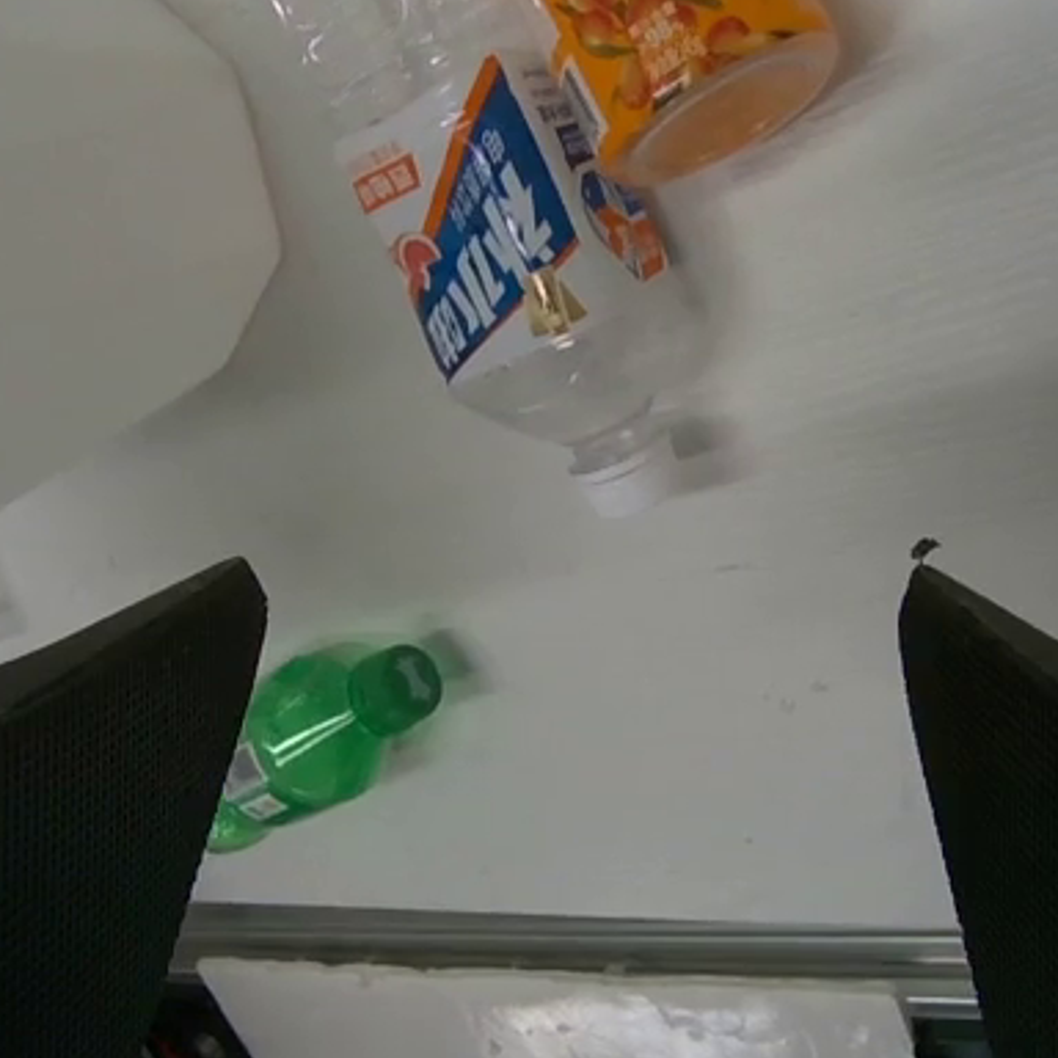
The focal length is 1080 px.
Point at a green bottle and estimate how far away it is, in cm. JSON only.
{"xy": [320, 723], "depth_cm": 41.4}
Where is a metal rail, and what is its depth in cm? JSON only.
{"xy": [918, 962], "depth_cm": 40.6}
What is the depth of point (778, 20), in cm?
22.9
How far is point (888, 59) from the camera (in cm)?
28.2
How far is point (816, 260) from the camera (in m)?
0.311
